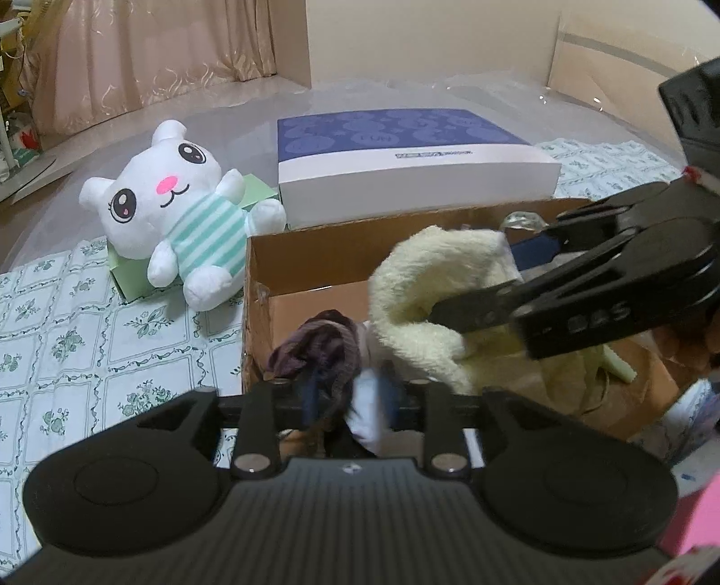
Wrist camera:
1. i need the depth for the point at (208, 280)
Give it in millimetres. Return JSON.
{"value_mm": 235}
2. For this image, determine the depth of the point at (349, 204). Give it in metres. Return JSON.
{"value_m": 0.349}
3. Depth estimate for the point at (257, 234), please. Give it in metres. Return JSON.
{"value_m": 0.265}
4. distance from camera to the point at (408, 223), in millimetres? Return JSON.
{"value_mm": 264}
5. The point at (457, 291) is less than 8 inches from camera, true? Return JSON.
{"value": true}
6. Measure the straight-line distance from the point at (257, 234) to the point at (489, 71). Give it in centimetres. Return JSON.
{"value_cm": 144.4}
